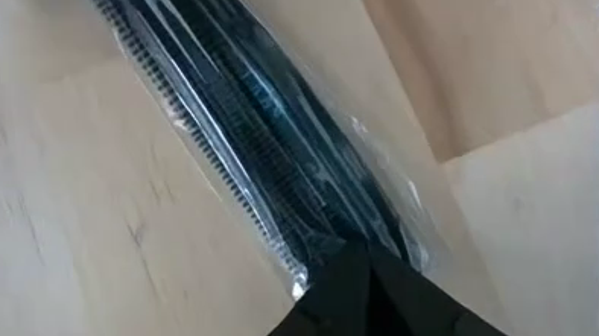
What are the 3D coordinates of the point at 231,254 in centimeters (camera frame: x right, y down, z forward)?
(-1.6, 2.1, 12.0)

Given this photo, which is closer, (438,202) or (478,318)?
(478,318)

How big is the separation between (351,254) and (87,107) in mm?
75

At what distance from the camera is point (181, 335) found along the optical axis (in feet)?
0.386

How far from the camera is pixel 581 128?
12.0cm

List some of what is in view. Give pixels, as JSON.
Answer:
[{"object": "wrapped black comb", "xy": [240, 142]}]

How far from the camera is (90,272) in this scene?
0.395ft

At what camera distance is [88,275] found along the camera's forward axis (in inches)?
4.74

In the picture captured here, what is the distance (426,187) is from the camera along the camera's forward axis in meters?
0.120

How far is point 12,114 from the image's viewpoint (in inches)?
4.89

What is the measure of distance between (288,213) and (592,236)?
0.075m

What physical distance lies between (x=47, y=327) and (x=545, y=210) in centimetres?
12.5

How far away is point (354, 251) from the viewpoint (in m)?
0.101

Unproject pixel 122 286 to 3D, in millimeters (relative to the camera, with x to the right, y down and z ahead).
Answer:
(-43, 29, 120)

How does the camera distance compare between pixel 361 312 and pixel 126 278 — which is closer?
pixel 361 312

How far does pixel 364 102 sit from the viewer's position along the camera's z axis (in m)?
0.122
